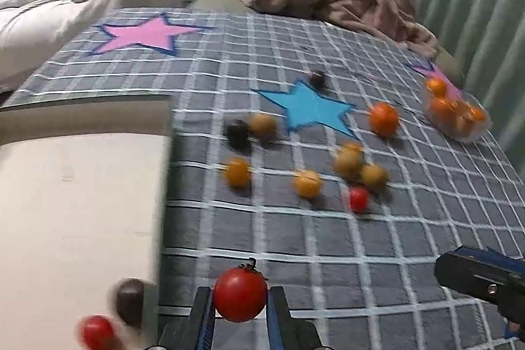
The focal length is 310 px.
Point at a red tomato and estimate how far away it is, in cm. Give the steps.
Position in the image: (241, 289)
Opposite edges: (229, 269), (251, 318)
Span in pixels = sqrt((251 - 229)^2 + (318 - 269)^2) = 54 px
Physical span: about 2.1 cm
Depth = focal length * physical span / span in pixels = 310 * 2.1 / 54 = 12.1 cm
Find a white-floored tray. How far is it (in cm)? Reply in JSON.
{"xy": [50, 205], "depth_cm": 21.3}
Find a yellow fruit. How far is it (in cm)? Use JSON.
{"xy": [308, 183], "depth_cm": 23.9}
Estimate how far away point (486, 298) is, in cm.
11.1
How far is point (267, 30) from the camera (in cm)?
50.3
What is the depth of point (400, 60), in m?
0.530
